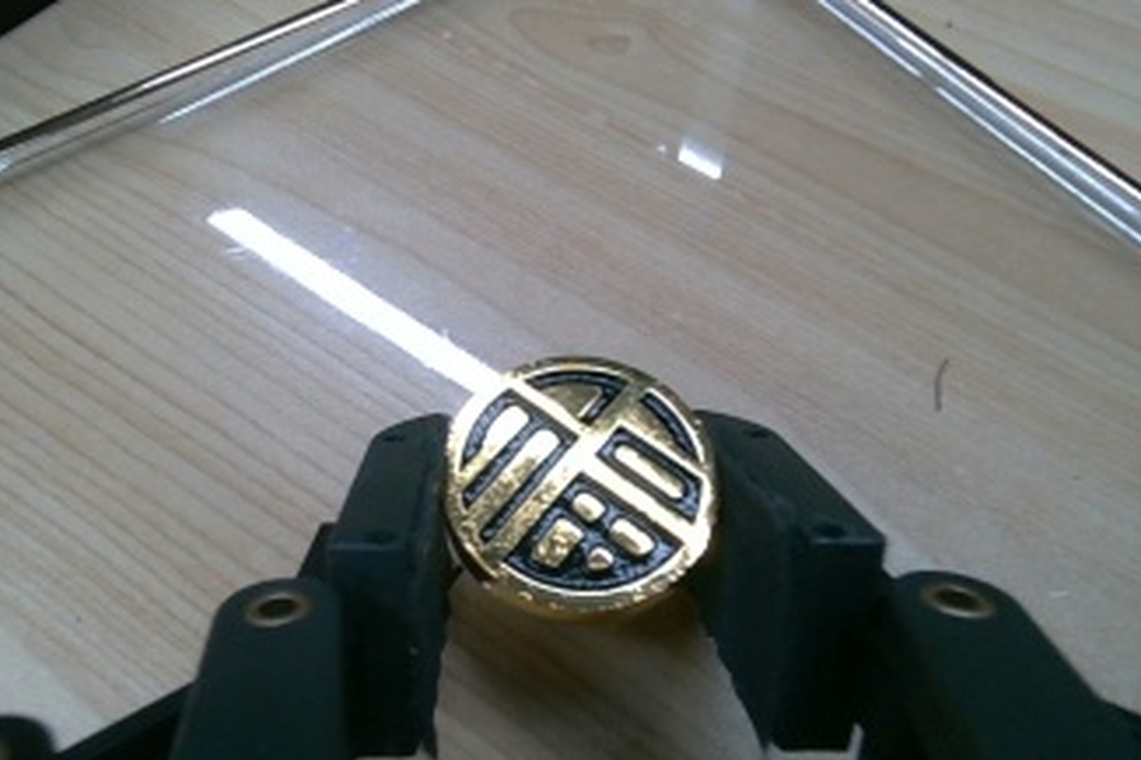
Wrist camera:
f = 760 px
Question: How about the round gold-and-black coin-shaped token, does it exceed 0.01 meters across?
Answer: Yes.

Question: From the camera, how far is the round gold-and-black coin-shaped token, in m? Just the number.
Answer: 0.08

